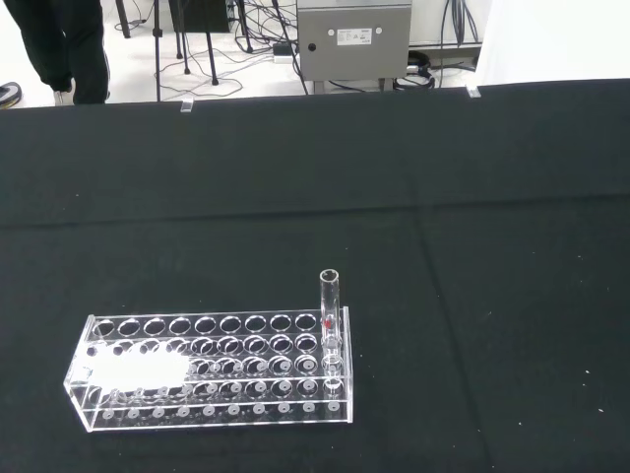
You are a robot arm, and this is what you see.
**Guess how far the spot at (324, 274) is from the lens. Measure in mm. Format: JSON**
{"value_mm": 509}

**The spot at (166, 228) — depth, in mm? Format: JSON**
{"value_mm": 793}

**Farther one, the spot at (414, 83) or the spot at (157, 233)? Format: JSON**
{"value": "spot at (414, 83)"}

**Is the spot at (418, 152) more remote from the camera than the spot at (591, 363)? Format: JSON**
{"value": true}

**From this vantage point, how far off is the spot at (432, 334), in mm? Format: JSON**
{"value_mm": 647}

